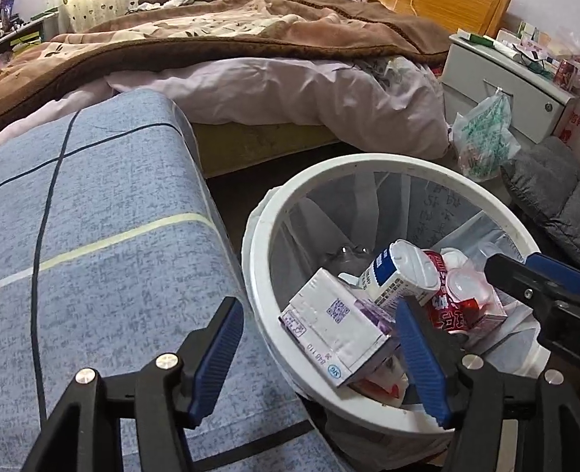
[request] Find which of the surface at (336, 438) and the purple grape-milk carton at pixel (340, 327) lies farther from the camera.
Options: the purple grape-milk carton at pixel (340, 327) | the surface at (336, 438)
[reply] the surface at (336, 438)
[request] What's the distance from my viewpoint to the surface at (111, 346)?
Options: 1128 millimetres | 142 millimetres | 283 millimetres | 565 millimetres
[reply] 142 millimetres
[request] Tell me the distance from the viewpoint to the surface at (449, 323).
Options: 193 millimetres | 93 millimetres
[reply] 193 millimetres
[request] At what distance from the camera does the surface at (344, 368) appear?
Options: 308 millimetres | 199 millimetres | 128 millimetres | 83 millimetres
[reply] 128 millimetres
